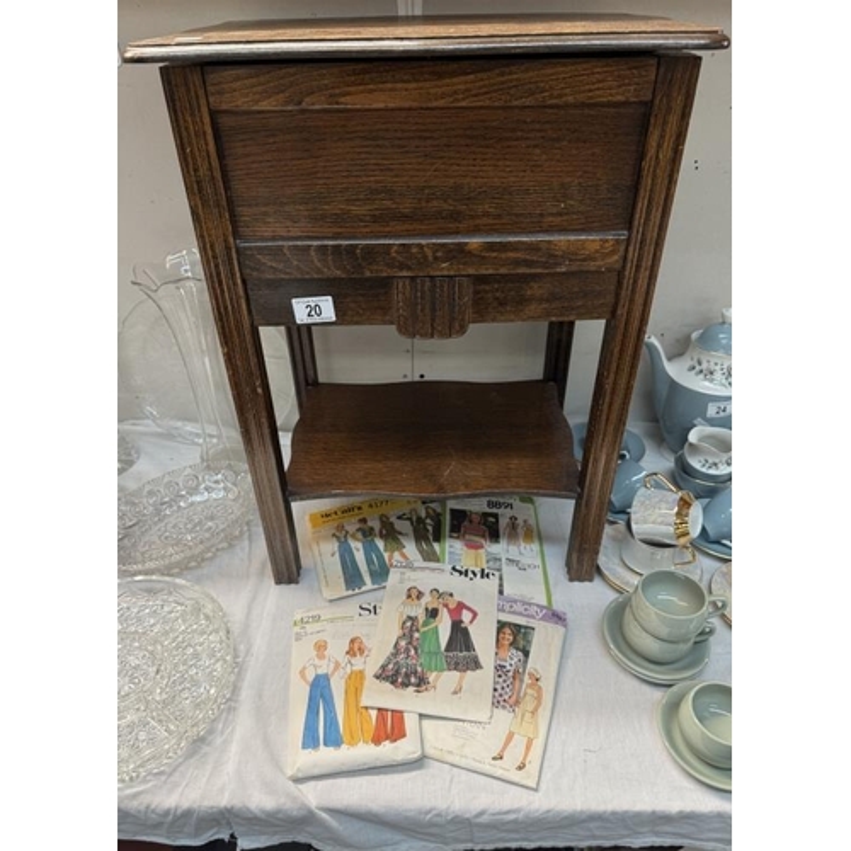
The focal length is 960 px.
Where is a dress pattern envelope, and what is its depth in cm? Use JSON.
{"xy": [509, 700], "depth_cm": 95.1}
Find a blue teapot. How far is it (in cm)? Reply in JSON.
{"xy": [695, 383], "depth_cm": 114.1}
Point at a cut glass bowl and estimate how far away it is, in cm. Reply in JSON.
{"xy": [167, 671], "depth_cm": 98.7}
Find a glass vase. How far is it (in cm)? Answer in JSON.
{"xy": [196, 349], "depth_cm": 113.0}
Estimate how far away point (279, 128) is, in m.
0.790
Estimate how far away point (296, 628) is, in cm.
101.5
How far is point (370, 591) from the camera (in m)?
1.052
